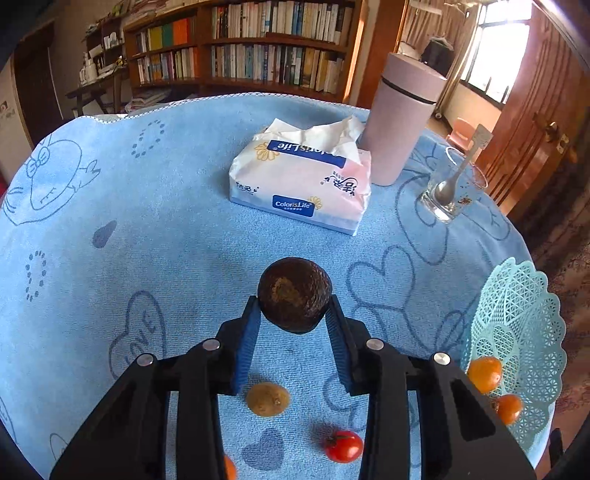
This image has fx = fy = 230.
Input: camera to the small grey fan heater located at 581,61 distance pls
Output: No small grey fan heater in view.
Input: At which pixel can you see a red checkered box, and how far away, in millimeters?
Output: No red checkered box in view.
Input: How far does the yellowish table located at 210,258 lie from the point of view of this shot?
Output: Not found.
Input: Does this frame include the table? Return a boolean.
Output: True
